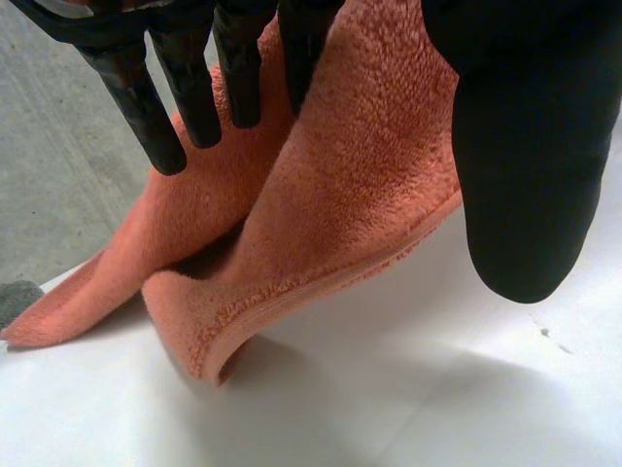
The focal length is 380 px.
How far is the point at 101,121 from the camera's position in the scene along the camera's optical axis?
1.756ft

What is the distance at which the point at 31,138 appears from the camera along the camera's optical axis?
487 mm

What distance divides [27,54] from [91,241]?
0.817 feet

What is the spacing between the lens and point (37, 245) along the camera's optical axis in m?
0.500

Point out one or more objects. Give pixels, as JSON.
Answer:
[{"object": "towel", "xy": [331, 204]}]

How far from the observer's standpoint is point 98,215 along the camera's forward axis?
541 mm

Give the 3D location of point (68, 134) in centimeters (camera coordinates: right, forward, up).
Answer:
(-33.0, 51.2, 13.8)

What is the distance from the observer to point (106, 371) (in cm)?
22.6

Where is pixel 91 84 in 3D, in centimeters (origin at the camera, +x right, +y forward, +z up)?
(-30.5, 52.4, 21.2)

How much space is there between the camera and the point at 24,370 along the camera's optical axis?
0.245 metres

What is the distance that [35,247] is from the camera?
498 millimetres

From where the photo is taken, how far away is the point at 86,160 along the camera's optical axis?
20.74 inches

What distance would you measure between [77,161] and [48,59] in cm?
13.2
